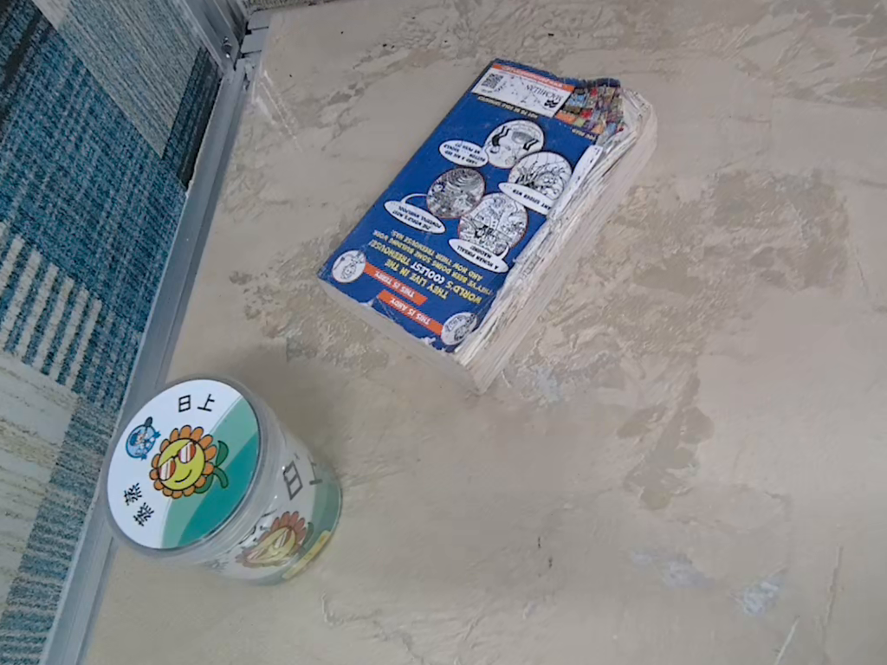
Would the round labelled jar be cut away before the middle if you cropped the photo bit by bit from its right side? Answer in JSON.
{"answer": "no"}
To spot the round labelled jar near the beginning of an edge-to-edge sweep of the photo, should the sweep begin at the right or left edge? Answer in JSON.
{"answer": "left"}
